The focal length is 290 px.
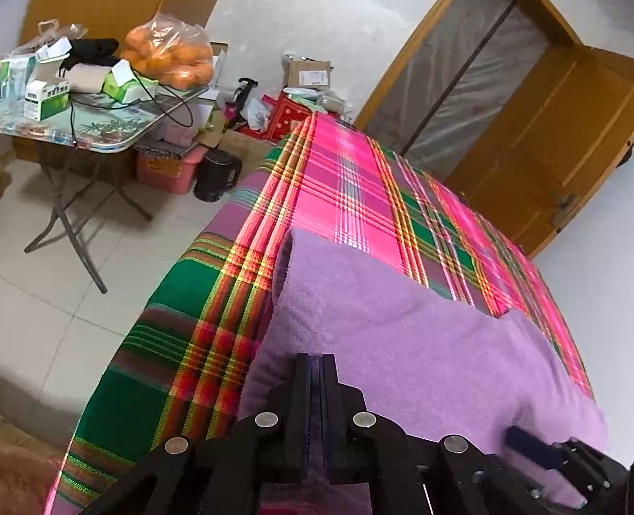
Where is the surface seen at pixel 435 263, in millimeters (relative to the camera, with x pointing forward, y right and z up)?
(301, 130, -4)

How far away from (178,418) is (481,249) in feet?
1.609

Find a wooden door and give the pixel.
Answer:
[554,142]

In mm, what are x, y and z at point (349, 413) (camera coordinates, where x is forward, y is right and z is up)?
(75, 9, -45)

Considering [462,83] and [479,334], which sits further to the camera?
[462,83]

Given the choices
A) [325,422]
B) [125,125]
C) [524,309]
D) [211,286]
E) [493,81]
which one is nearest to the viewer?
[325,422]

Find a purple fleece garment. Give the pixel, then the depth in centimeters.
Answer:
[413, 340], 16.6 centimeters

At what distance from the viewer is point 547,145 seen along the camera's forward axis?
41.45 inches

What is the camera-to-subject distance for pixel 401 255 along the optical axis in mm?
273

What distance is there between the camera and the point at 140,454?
3.05 inches

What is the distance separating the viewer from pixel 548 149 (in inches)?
40.81

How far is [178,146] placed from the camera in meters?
1.099

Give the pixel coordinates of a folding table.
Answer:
(83, 128)

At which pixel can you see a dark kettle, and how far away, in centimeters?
(217, 175), 120.9 centimeters

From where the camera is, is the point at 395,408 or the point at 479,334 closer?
the point at 395,408

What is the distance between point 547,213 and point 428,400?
1292 millimetres

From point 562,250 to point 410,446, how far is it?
1.535 meters

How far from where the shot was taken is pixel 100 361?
59.6 cm

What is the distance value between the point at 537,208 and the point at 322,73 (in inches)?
45.85

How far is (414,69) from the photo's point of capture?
1436 mm

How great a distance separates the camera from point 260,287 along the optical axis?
16.6 centimetres
